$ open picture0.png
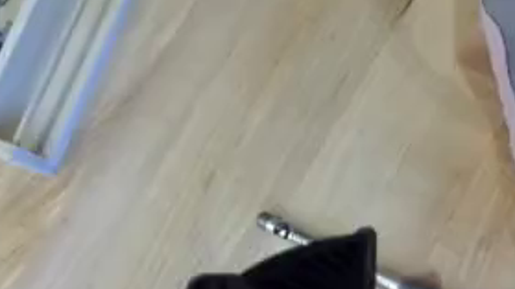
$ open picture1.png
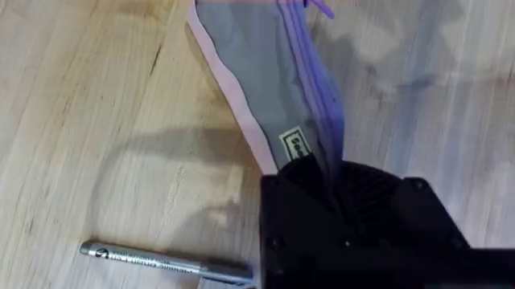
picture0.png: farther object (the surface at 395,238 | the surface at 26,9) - the surface at 26,9
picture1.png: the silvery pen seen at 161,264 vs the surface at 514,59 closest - the silvery pen seen at 161,264
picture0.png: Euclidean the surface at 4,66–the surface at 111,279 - 6 in
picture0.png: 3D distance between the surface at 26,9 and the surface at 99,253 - 7 in
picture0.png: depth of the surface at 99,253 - 18 in
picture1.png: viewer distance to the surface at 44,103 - 10 in
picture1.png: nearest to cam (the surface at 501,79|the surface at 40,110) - the surface at 40,110
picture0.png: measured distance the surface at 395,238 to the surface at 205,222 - 5 in
